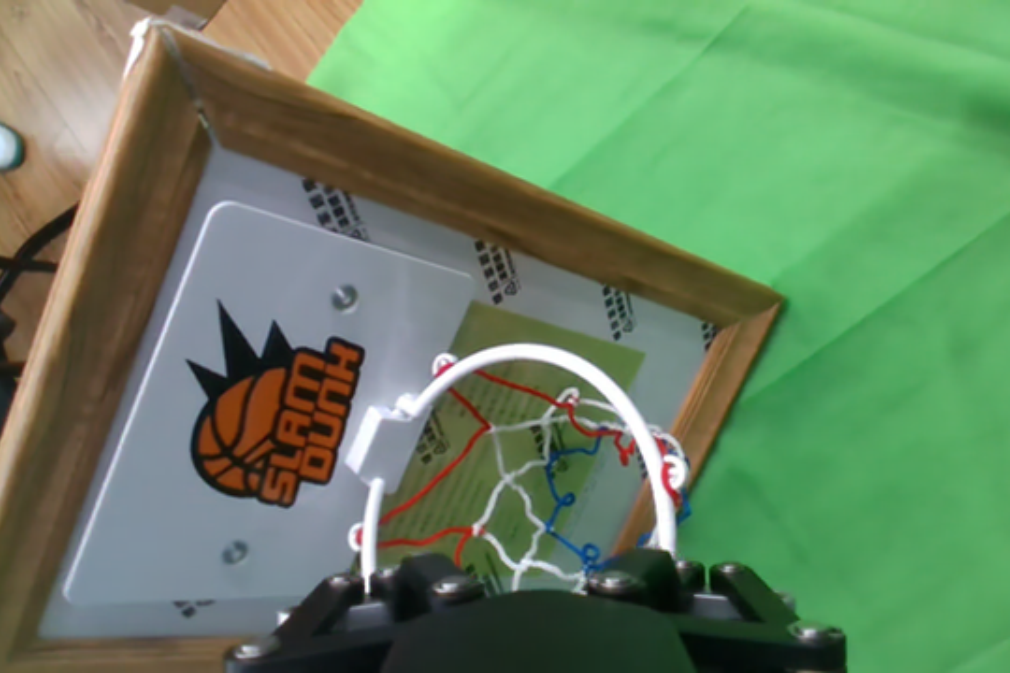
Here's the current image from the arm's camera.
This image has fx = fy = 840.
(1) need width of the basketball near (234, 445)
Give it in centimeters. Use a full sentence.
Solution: The real-world width of the basketball near (234, 445) is close to 2.5 centimeters.
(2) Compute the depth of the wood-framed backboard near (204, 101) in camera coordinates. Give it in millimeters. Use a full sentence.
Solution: The distance from the camera to the wood-framed backboard near (204, 101) is 275 millimeters.
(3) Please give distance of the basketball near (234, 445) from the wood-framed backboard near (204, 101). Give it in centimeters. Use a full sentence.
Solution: The wood-framed backboard near (204, 101) lies at a distance from the basketball near (234, 445) of about 13.0 centimeters.
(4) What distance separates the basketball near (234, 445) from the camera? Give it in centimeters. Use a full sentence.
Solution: Along the camera's viewing axis, the basketball near (234, 445) is 32.7 centimeters out.
